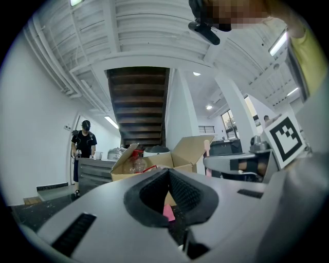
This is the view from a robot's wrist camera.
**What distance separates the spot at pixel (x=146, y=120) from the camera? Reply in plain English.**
Relative to the camera, the spot at pixel (x=146, y=120) sits at a depth of 2.02 m.

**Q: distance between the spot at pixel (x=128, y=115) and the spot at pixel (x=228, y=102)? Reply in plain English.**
As the crow flies, the spot at pixel (x=128, y=115) to the spot at pixel (x=228, y=102) is 2.26 m.

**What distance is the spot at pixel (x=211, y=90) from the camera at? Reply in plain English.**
From the viewpoint of this photo, the spot at pixel (x=211, y=90) is 4.16 m away.

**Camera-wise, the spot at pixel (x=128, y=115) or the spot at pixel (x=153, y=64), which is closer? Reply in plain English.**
Depth-wise, of the spot at pixel (x=128, y=115) and the spot at pixel (x=153, y=64), the nearer is the spot at pixel (x=153, y=64).

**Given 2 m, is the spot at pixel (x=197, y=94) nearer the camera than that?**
no

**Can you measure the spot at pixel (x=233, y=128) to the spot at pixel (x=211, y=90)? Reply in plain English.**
As the crow flies, the spot at pixel (x=233, y=128) to the spot at pixel (x=211, y=90) is 4.18 m.

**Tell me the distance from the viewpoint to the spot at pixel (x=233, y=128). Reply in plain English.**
The camera sees the spot at pixel (x=233, y=128) at a depth of 5.59 m.

